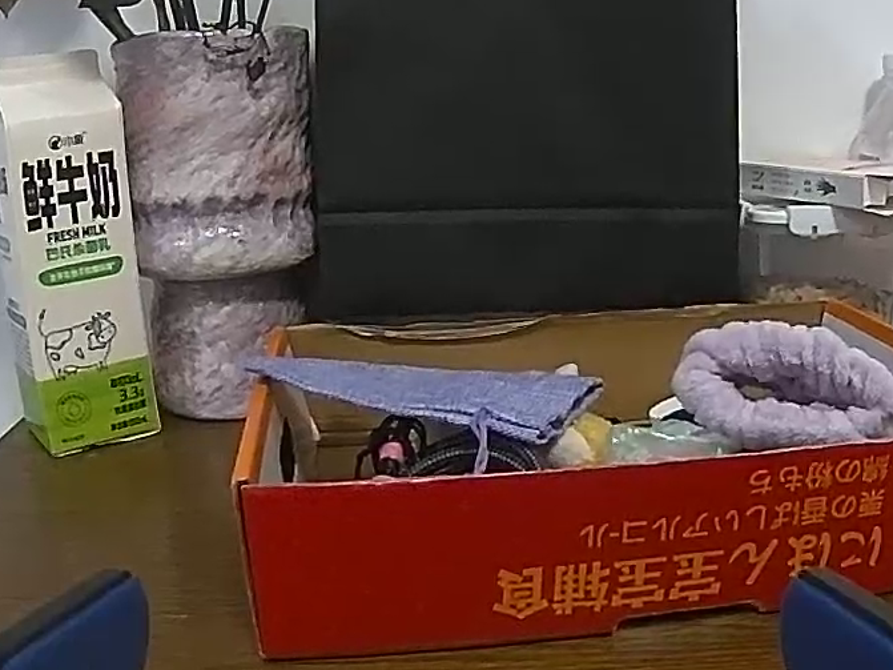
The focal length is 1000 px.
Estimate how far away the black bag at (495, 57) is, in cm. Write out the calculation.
Real size ≈ 25.2 cm
Edge pixels: (314, 59), (737, 56)
Size in pixels = √((737 − 314)² + (59 − 56)²) = 423 px
Distance from the camera = focal length × real size / size in pixels = 1000 × 25.2 / 423 = 59.6 cm
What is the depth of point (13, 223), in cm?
51.7
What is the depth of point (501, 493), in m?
0.34
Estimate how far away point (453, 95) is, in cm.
57.8
